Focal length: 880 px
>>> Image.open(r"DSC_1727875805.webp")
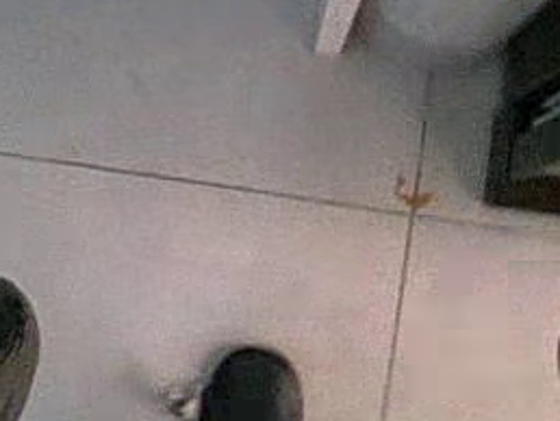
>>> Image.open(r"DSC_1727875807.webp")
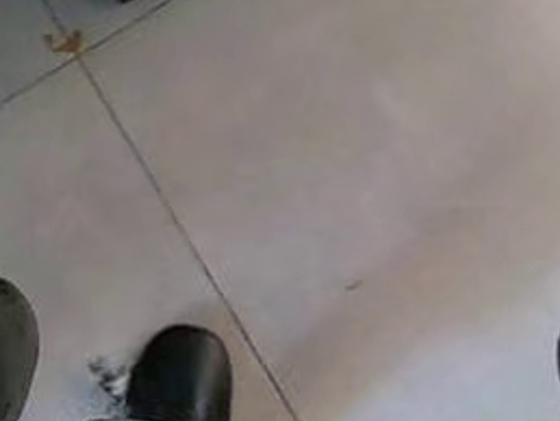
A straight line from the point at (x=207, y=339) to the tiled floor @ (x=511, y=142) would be 0.254 m long.
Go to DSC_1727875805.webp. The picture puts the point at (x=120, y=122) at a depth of 0.637 m.
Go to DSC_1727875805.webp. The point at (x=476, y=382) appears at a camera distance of 0.641 m.
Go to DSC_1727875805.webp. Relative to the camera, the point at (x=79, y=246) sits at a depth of 0.635 m.
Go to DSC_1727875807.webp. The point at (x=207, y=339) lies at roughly 0.609 m from the camera.
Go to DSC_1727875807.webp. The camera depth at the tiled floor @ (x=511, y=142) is 0.622 m.
